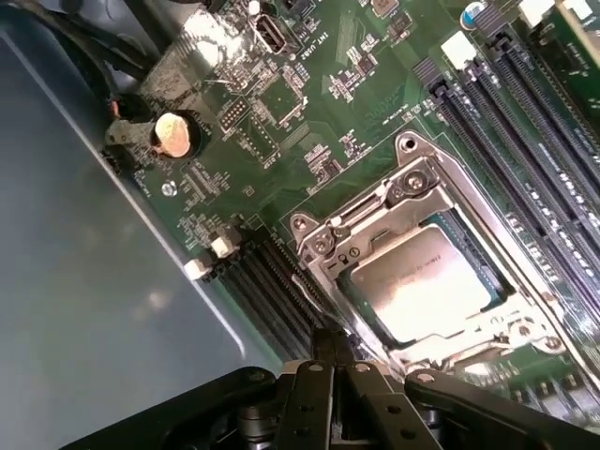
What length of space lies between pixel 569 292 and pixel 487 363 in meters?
0.04

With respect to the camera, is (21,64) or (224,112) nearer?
(224,112)

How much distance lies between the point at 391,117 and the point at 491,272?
0.224 feet

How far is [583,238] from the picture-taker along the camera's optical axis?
0.12m

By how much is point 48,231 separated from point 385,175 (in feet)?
0.45

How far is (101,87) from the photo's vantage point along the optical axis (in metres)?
0.19

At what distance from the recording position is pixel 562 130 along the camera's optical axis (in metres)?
0.12

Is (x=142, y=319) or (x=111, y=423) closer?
(x=111, y=423)

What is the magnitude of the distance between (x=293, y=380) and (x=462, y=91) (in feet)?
0.36

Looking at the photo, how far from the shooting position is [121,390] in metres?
0.14

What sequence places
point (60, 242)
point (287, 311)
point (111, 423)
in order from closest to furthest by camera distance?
point (111, 423) < point (60, 242) < point (287, 311)

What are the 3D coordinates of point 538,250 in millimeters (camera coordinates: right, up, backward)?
(85, -8, -132)

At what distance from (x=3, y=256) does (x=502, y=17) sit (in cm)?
17.9

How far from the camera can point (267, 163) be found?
0.525 feet

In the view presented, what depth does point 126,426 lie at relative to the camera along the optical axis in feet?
0.27

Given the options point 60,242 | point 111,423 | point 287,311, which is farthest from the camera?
point 287,311

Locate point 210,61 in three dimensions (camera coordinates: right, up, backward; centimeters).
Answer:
(-3.8, 7.1, -15.5)

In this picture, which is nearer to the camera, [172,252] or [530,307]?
[530,307]

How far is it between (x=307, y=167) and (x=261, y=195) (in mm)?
26

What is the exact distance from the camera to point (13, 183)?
0.15 meters

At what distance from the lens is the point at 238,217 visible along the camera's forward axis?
17.2 cm

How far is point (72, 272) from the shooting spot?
0.480 ft

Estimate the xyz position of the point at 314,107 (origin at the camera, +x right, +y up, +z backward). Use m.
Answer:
(0.005, 0.048, -0.145)
